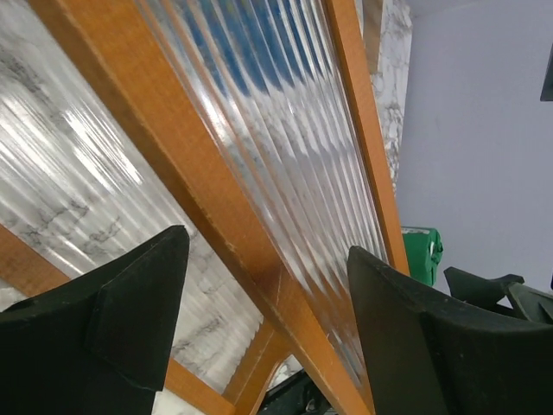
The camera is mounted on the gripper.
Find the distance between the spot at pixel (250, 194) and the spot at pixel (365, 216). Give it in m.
0.12 m
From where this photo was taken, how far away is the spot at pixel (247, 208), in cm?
12 cm
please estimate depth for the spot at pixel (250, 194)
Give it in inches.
5 in
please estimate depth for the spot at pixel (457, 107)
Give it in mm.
766 mm
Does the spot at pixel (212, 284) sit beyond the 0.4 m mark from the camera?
nope
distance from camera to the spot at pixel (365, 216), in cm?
23 cm
